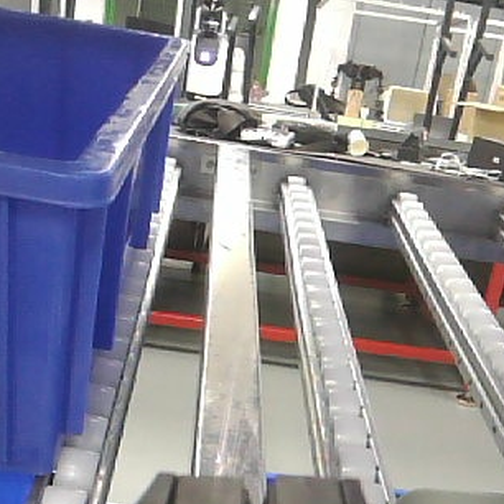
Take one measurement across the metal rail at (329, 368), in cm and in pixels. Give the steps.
Physical size ≈ 4.5 cm
Opposite edges: (304, 375), (356, 361)
Size in the image = √((356 - 304)² + (375 - 361)²) = 54 px
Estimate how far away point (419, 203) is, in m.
1.12
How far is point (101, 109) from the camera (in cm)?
73.7
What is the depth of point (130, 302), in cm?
68.0
